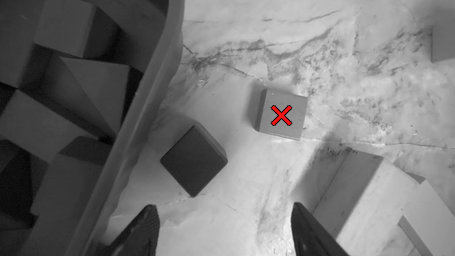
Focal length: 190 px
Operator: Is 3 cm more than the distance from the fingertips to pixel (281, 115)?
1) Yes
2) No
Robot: 2
